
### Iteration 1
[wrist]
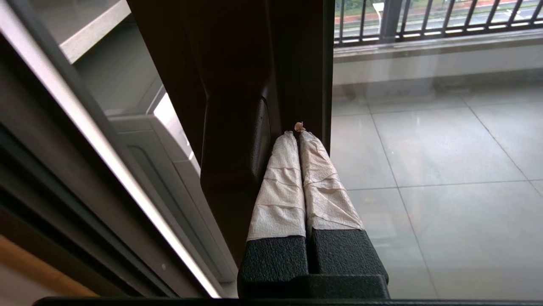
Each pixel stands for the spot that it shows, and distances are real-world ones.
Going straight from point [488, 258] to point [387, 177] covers 0.5 m.
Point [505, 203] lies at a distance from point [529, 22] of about 1.4 m.
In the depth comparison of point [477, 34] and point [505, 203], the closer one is point [505, 203].

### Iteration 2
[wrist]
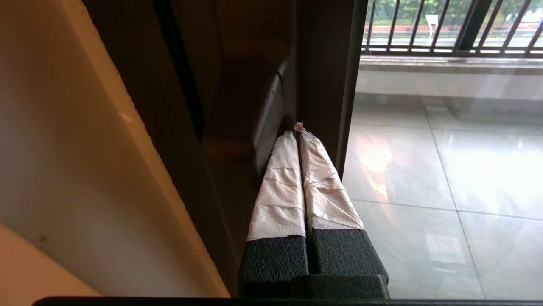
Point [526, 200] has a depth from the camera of 1.3 m.
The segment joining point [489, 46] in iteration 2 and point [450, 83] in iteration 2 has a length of 0.3 m.
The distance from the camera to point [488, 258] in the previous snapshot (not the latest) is 1.1 m.
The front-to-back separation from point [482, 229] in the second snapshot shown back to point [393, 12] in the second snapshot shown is 0.6 m.
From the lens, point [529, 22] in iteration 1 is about 1.8 m away.
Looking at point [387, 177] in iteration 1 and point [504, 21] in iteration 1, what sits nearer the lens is point [387, 177] in iteration 1.
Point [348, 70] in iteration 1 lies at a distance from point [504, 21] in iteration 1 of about 1.1 m.
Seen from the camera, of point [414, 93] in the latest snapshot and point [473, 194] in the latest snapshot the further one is point [414, 93] in the latest snapshot.
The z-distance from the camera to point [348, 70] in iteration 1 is 2.0 m.
